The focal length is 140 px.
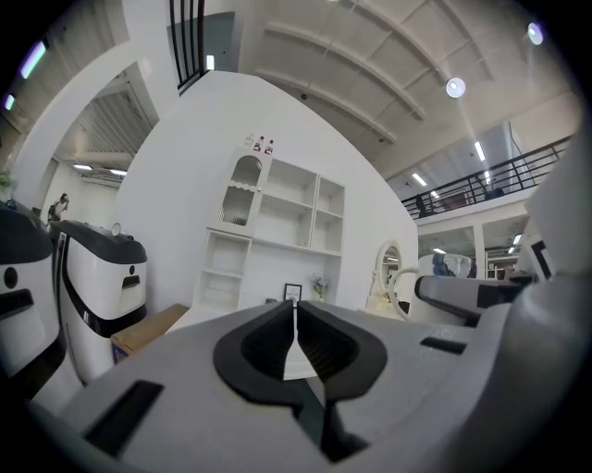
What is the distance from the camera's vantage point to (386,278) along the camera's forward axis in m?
1.554

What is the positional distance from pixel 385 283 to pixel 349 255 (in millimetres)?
692

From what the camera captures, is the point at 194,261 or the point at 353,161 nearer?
the point at 194,261

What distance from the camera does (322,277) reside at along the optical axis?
1201 mm

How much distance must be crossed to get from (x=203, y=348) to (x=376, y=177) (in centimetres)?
239.9

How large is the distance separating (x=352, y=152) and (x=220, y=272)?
7.097 feet

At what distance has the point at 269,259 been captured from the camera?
113.4cm

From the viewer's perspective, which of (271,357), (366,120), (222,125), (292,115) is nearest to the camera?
(271,357)

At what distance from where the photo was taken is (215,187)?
1.053 metres

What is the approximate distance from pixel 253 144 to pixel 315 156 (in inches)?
29.83

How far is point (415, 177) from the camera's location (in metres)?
5.133

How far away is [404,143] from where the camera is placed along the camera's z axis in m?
4.457

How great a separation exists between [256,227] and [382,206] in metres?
1.728

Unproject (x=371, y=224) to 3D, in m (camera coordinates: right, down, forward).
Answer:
(0.949, -0.126, 1.633)

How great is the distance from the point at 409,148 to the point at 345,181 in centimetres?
569.9

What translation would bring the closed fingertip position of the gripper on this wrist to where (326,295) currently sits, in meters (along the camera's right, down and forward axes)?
(0.258, 0.475, 1.019)

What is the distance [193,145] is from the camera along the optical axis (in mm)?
1033

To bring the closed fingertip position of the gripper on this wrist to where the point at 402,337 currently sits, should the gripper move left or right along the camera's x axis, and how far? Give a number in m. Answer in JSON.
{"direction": "right", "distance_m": 0.043}

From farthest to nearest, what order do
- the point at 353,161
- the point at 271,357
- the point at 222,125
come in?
the point at 353,161 → the point at 222,125 → the point at 271,357

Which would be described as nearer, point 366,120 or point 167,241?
point 167,241

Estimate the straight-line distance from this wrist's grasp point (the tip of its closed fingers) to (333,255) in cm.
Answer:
105.4

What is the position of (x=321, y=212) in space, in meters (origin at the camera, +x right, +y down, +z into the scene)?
(0.209, -0.174, 1.129)

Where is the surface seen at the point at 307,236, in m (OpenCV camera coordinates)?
(0.087, 0.022, 1.048)

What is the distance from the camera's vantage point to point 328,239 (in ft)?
4.269

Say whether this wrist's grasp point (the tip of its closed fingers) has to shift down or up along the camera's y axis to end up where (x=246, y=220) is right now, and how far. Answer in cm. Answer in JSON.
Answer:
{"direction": "up", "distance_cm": 14.2}

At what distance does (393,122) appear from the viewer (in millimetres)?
4123

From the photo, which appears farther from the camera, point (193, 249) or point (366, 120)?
point (366, 120)
